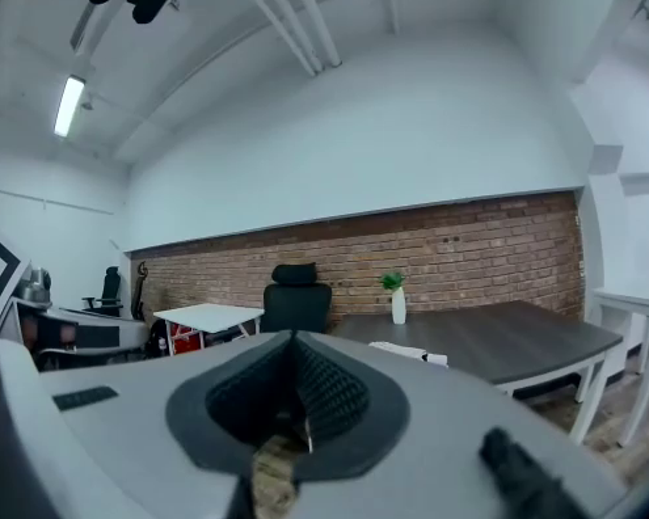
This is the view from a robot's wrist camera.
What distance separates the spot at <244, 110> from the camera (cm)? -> 159.5 cm
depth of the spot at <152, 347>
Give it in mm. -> 1852 mm
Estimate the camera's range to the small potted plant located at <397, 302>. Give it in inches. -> 43.0 in
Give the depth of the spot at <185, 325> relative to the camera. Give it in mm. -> 1104 mm
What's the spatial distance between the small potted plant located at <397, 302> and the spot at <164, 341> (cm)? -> 263.4 cm
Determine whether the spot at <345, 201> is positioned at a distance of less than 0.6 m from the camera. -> no
